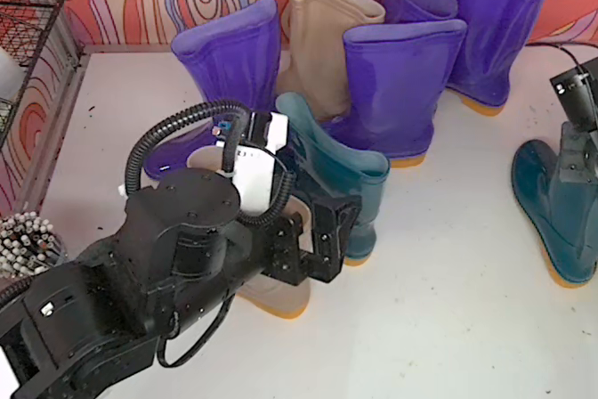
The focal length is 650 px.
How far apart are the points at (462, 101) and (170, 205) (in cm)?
77.7
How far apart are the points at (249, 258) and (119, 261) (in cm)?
14.0
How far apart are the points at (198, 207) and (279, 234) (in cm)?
11.0
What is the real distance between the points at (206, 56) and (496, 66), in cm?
45.4
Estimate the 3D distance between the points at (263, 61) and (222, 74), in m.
0.07
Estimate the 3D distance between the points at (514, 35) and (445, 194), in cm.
27.0
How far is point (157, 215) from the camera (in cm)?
41.7
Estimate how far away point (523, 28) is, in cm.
97.6
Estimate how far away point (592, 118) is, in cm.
58.5
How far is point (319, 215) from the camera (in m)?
0.54
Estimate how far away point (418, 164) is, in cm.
106.0
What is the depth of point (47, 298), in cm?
42.5
